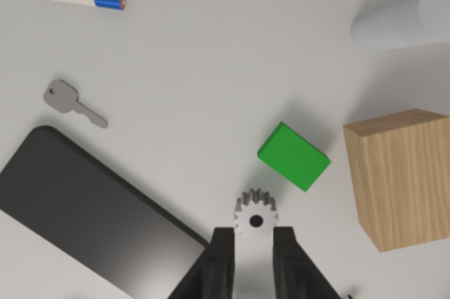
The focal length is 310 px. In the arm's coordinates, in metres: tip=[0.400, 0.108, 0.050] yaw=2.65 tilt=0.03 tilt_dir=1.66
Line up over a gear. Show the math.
Gear: pixel (255, 207)
Spot straight below the gripper: (251, 159)
Gap right in the image ≈ 0.003 m
Gap up in the image ≈ -0.028 m
Image right, in the arm's axes = (cos(yaw), sin(yaw)) = (cos(2.65), sin(2.65)) = (-0.882, 0.472)
Image up, in the arm's axes = (-sin(yaw), cos(yaw)) = (-0.472, -0.882)
Move = gap right × image right + gap up × image up = 0.003 × (-0.882, 0.472) + (-0.028) × (-0.472, -0.882) = (0.011, 0.026) m
Goal = tip + move = (0.400, 0.108) + (0.011, 0.026) = (0.411, 0.134) m
Length of the move = √(0.011² + 0.026²) = 0.028 m
Lined up already (within 0.02 m)? 0.028 ≥ 0.02, so no
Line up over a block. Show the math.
Block: pixel (293, 157)
Spot straight below the gripper: (251, 159)
Gap right in the image ≈ 0.028 m
Gap up in the image ≈ 0.006 m
Image right, in the arm's axes = (cos(yaw), sin(yaw)) = (cos(2.65), sin(2.65)) = (-0.882, 0.472)
Image up, in the arm's axes = (-sin(yaw), cos(yaw)) = (-0.472, -0.882)
Move = gap right × image right + gap up × image up = 0.028 × (-0.882, 0.472) + 0.006 × (-0.472, -0.882) = (-0.028, 0.008) m
Goal = tip + move = (0.400, 0.108) + (-0.028, 0.008) = (0.372, 0.116) m
Length of the move = √((-0.028)² + 0.008²) = 0.029 m
Lined up already (within 0.02 m)? 0.029 ≥ 0.02, so no
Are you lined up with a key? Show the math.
Key: pixel (70, 101)
Spot straight below the gripper: (251, 159)
Gap right in the image ≈ -0.124 m
Gap up in the image ≈ 0.043 m
Image right, in the arm's axes = (cos(yaw), sin(yaw)) = (cos(2.65), sin(2.65)) = (-0.882, 0.472)
Image up, in the arm's axes = (-sin(yaw), cos(yaw)) = (-0.472, -0.882)
Move = gap right × image right + gap up × image up = -0.124 × (-0.882, 0.472) + 0.043 × (-0.472, -0.882) = (0.089, -0.096) m
Goal = tip + move = (0.400, 0.108) + (0.089, -0.096) = (0.489, 0.012) m
Length of the move = √(0.089² + (-0.096)²) = 0.131 m
Lined up (within 0.02 m)? 0.131 ≥ 0.02, so no
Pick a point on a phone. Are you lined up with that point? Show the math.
Phone: pixel (96, 216)
Spot straight below the gripper: (251, 159)
Gap right in the image ≈ -0.113 m
Gap up in the image ≈ -0.040 m
Image right, in the arm's axes = (cos(yaw), sin(yaw)) = (cos(2.65), sin(2.65)) = (-0.882, 0.472)
Image up, in the arm's axes = (-sin(yaw), cos(yaw)) = (-0.472, -0.882)
Move = gap right × image right + gap up × image up = -0.113 × (-0.882, 0.472) + (-0.040) × (-0.472, -0.882) = (0.119, -0.018) m
Goal = tip + move = (0.400, 0.108) + (0.119, -0.018) = (0.519, 0.090) m
Length of the move = √(0.119² + (-0.018)²) = 0.120 m
Lined up (within 0.02 m)? 0.120 ≥ 0.02, so no
